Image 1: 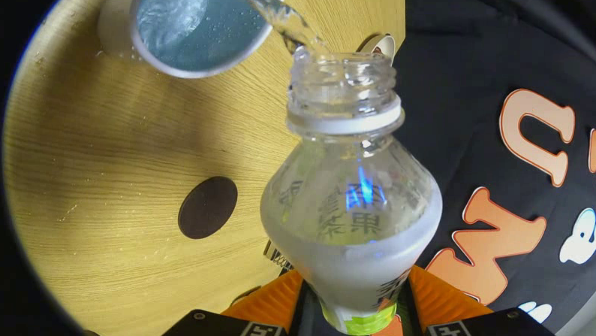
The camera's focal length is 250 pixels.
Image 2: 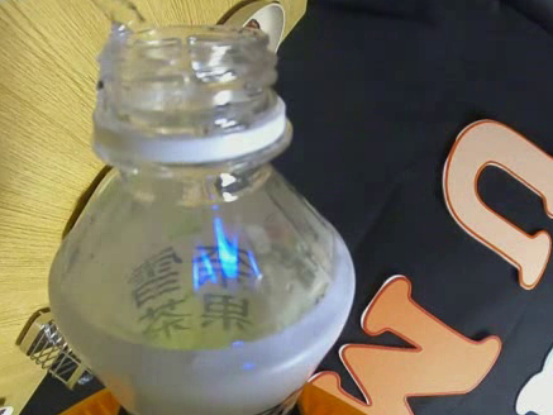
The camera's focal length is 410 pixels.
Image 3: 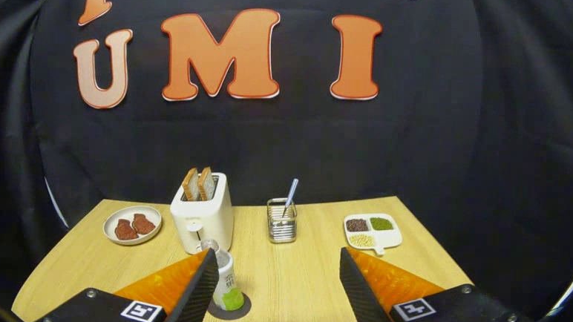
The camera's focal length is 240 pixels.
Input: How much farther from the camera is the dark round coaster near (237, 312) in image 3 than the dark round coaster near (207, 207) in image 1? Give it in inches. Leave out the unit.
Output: 2.4
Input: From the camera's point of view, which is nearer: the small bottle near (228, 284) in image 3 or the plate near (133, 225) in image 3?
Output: small bottle
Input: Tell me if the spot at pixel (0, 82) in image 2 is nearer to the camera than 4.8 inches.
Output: no
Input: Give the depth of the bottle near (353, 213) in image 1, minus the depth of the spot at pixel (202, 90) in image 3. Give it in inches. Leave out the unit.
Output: -23.0
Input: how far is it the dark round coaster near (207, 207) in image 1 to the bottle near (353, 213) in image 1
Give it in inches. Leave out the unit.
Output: 10.7
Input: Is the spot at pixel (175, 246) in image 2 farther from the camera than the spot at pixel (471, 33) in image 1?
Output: no
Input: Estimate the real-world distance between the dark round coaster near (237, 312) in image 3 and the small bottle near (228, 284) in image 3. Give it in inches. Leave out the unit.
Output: 4.1
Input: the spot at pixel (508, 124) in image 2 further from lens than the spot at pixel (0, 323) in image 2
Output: yes
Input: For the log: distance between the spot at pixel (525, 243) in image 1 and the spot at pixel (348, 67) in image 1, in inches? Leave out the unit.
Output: 31.1
